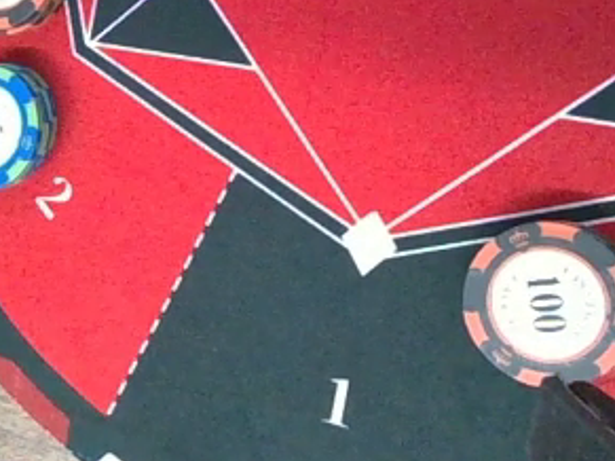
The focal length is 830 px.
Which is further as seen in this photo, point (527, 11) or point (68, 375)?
point (68, 375)

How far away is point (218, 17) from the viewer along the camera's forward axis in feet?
0.799

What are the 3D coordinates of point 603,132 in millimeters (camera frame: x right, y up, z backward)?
(75, 25, -214)

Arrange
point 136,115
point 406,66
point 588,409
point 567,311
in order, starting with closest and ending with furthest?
point 588,409 < point 567,311 < point 406,66 < point 136,115

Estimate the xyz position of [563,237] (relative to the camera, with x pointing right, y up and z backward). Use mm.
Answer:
(61, -1, -206)

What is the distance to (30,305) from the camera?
27.0 centimetres

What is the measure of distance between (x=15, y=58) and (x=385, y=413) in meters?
0.164

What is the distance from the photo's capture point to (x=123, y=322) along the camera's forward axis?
0.851ft

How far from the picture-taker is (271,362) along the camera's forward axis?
245 millimetres

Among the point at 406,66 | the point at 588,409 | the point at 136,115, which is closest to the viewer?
the point at 588,409

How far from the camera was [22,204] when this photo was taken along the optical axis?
269mm

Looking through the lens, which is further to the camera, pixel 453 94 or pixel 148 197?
pixel 148 197

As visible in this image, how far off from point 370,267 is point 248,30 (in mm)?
78

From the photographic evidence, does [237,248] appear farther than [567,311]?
Yes

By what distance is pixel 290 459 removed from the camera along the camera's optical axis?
9.65 inches

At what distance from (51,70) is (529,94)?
15.0 cm

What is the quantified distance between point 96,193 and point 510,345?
0.133m

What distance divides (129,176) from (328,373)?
0.085 meters

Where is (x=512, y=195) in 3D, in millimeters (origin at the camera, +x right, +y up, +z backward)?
(53, 10, -222)

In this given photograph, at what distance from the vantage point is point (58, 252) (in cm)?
26.5

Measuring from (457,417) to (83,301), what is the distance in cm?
11.9

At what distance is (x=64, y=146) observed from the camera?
263 mm

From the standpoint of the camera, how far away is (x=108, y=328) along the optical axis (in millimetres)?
261
